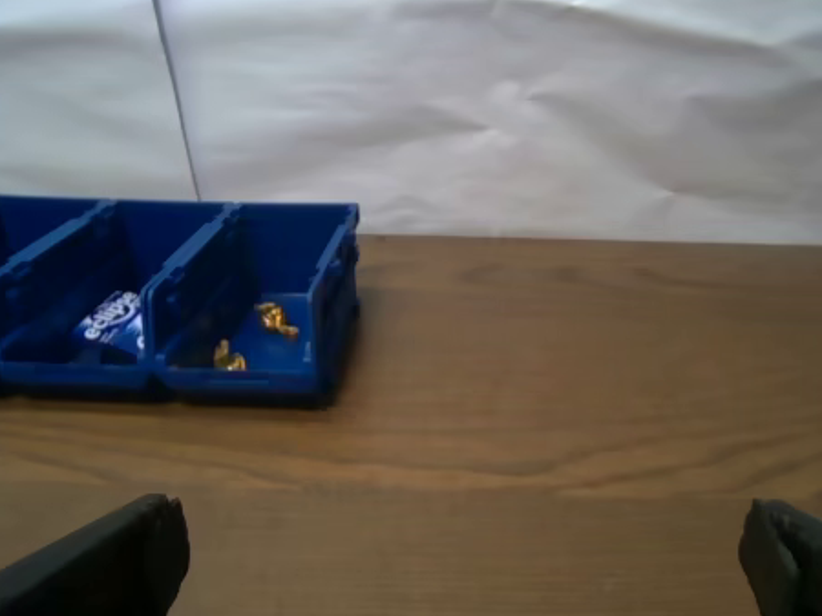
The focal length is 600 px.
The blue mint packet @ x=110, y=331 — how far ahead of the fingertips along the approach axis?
Only counting the approach direction, the blue mint packet @ x=110, y=331 is forward of the fingertip plane by 0.272 metres.
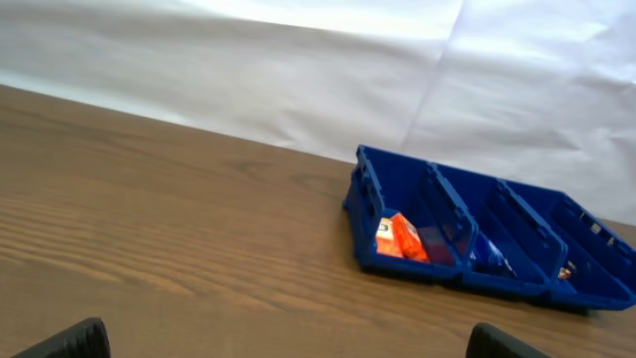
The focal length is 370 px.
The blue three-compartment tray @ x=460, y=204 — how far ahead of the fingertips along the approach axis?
Only counting the approach direction, the blue three-compartment tray @ x=460, y=204 is forward of the fingertip plane by 0.293 metres.
